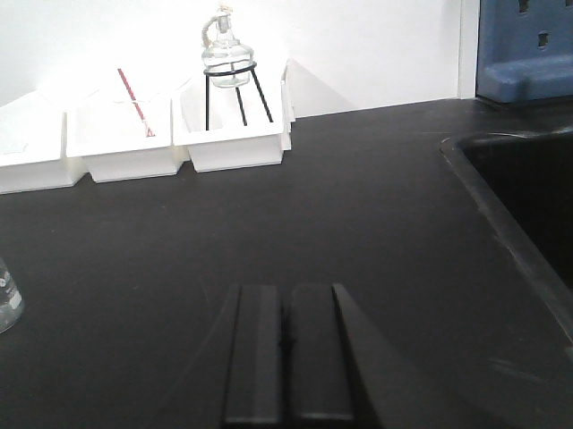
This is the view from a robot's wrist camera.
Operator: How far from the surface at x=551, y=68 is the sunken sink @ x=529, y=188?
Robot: 23 cm.
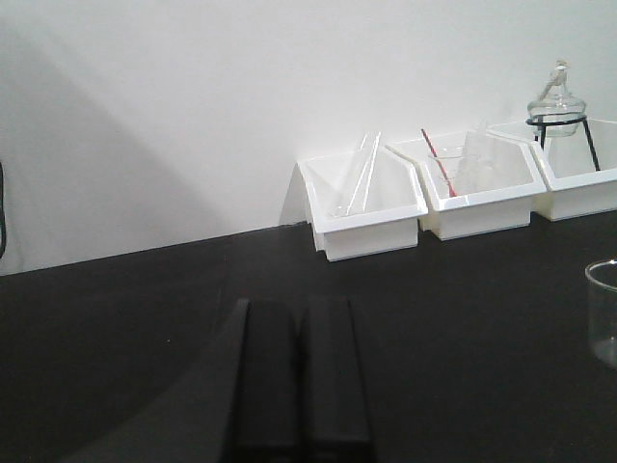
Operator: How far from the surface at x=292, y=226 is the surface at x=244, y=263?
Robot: 16 cm.
